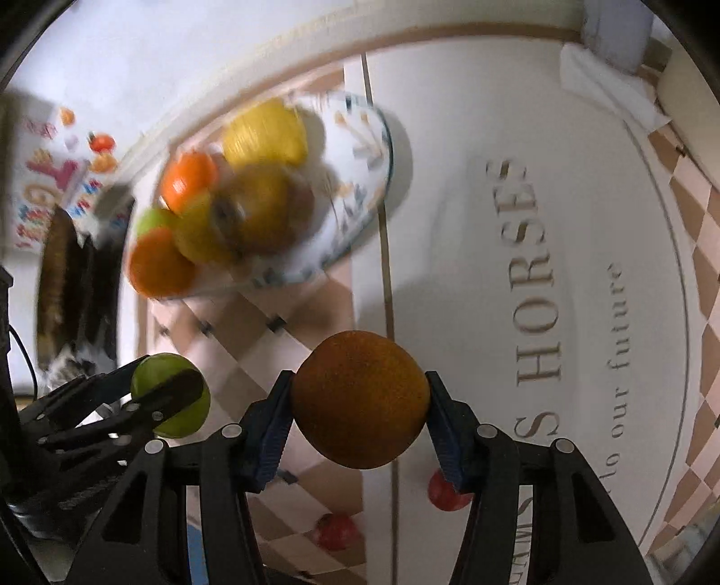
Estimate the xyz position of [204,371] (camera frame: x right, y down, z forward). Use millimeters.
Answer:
(-139, 59, 219)

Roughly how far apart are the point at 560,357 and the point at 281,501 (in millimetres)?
225

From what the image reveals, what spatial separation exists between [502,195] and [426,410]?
0.444ft

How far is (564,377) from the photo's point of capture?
122 millimetres

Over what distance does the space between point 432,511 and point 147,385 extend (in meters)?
0.191

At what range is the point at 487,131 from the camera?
151 mm

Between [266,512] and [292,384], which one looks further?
[266,512]

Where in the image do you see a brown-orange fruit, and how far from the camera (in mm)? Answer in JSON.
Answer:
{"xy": [360, 398], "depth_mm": 80}

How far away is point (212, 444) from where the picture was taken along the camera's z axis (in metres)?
0.063

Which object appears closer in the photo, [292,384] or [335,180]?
[292,384]

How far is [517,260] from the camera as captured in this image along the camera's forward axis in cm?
14.0

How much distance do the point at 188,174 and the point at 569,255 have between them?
291 mm

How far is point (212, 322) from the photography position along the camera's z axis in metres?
0.219

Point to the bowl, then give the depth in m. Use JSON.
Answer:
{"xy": [365, 180], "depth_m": 0.164}

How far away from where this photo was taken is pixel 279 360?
0.620ft

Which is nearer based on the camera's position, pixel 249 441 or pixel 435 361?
pixel 249 441

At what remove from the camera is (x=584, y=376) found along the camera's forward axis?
4.62 inches

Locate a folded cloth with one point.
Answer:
(608, 86)

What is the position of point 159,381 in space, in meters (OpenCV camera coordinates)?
(-0.113, 0.043, 0.125)

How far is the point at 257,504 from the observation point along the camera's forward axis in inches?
7.31
